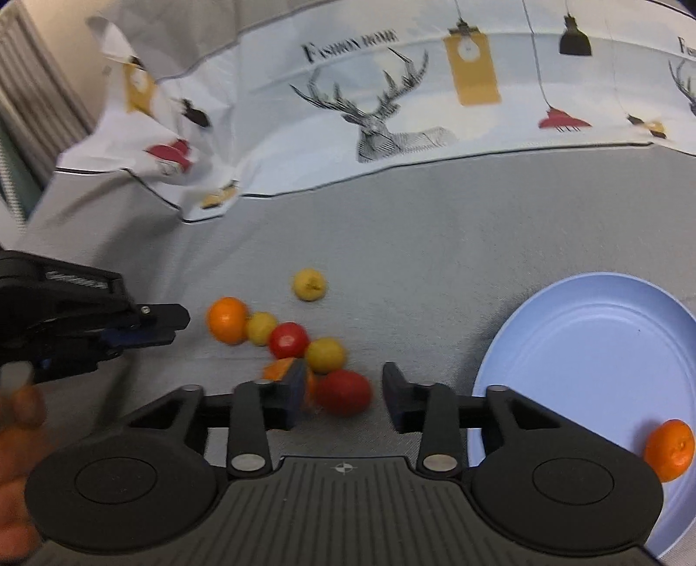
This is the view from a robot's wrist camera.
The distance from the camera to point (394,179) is 33 cm.
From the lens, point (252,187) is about 38 cm away.
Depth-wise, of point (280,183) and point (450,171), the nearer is point (450,171).
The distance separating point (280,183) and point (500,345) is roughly 32 cm.
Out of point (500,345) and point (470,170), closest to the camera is point (500,345).
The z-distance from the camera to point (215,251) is 34 cm.
